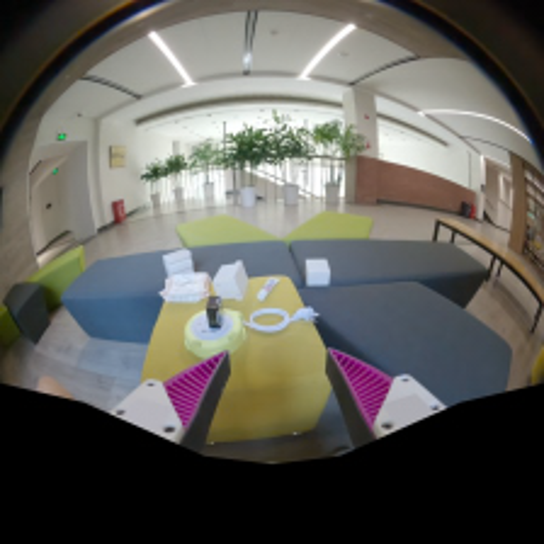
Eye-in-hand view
Is a white box visible?
Answer:
Yes
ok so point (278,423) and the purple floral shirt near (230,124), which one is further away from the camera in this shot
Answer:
No purple floral shirt visible
Can the camera see the yellow table right now?
Answer:
Yes
